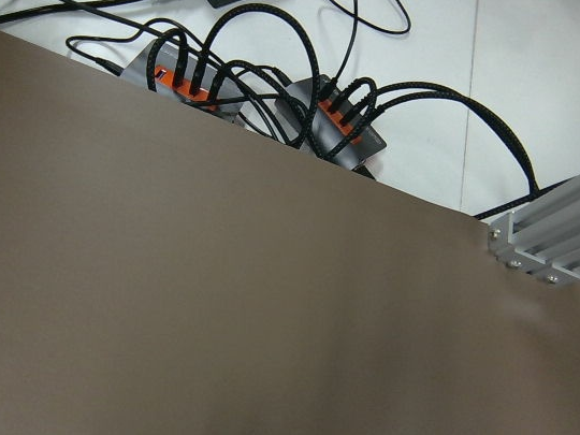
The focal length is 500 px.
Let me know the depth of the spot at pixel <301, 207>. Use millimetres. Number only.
347
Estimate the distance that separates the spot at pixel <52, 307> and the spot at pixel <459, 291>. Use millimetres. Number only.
267
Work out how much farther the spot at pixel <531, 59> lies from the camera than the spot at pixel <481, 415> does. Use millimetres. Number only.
312
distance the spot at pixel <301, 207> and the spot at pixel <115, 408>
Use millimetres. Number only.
171
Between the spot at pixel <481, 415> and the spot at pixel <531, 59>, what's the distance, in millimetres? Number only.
487
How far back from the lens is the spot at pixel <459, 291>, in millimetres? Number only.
360
